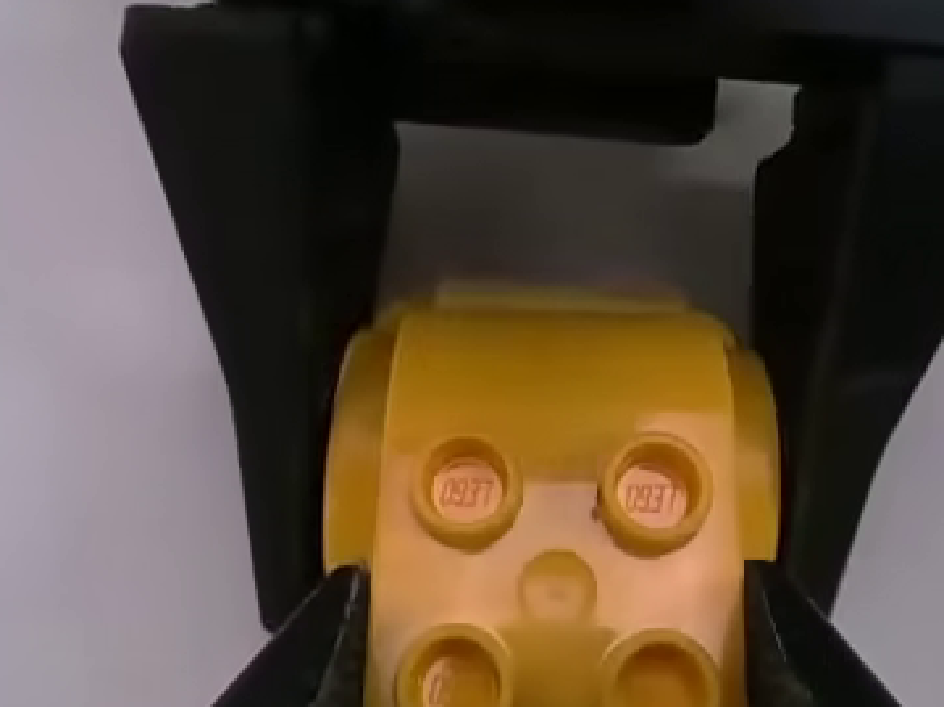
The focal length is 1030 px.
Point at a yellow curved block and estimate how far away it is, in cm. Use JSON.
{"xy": [550, 461], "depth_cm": 9.1}
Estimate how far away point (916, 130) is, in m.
0.10
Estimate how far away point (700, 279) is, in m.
0.17
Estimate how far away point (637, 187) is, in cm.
18.2
